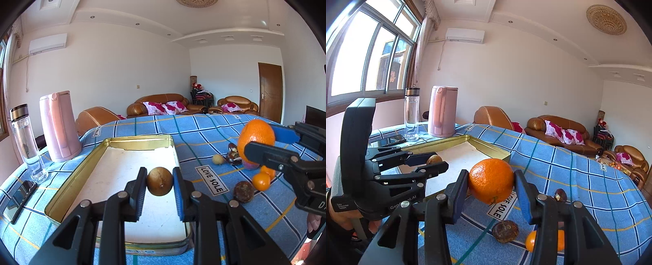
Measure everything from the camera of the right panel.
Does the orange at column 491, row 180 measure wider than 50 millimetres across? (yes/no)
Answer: no
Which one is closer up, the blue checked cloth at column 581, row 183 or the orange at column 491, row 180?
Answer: the orange
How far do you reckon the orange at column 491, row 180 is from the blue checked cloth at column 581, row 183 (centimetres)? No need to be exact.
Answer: 38 centimetres
